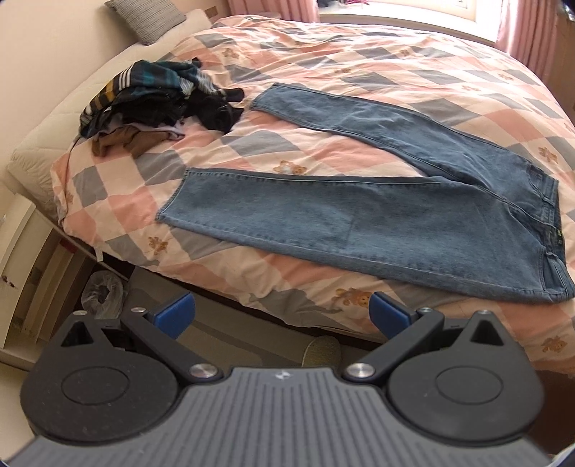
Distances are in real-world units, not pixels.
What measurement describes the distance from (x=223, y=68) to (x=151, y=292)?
1.004 meters

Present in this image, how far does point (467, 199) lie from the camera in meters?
0.437

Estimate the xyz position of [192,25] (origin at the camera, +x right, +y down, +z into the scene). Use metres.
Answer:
(-0.556, -1.249, 1.218)

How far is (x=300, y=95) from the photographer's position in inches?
29.45

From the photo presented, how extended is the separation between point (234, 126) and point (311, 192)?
1.175 feet

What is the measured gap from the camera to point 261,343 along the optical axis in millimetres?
902

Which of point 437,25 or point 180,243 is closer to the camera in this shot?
point 180,243

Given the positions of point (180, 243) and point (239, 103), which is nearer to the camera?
point (180, 243)

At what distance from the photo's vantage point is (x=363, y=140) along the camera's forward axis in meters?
0.586

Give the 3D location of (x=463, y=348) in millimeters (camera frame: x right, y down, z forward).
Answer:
(53, 35, 60)

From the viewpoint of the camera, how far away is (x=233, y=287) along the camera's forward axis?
513mm

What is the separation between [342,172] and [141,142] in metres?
0.541

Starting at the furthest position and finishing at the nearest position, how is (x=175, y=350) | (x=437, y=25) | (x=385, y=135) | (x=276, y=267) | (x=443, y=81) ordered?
(x=437, y=25)
(x=443, y=81)
(x=385, y=135)
(x=276, y=267)
(x=175, y=350)

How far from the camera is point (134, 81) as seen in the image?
570 millimetres

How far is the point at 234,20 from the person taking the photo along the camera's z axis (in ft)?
3.853

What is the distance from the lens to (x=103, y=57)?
3.026 ft

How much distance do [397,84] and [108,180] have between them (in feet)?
3.086

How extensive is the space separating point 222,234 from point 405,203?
35.6 cm

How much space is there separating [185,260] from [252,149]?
12.01 inches

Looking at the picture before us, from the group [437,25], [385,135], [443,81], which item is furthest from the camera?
[437,25]

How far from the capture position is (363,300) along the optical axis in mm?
415

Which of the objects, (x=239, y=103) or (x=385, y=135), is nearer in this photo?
(x=385, y=135)

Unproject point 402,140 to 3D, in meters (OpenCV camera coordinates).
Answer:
(0.286, -0.212, 0.570)
